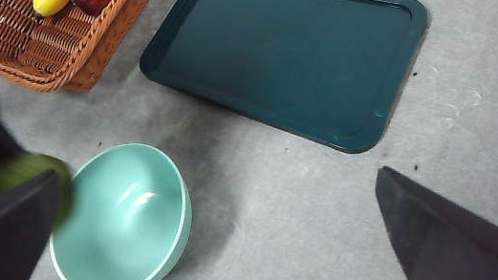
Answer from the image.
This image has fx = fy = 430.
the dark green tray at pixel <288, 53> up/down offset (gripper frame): Down 6.0 centimeters
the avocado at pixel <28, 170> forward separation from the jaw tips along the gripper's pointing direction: 11.9 centimeters
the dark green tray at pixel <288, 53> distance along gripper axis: 30.1 centimeters
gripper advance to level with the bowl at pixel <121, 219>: 21.1 centimeters
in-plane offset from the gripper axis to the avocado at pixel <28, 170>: Left 11.5 centimeters; down 7.4 centimeters
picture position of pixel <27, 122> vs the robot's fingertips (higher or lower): Higher
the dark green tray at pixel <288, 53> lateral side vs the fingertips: Right
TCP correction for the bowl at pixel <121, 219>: Left 8.6 centimeters; down 18.6 centimeters
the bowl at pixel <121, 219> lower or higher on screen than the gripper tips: Lower
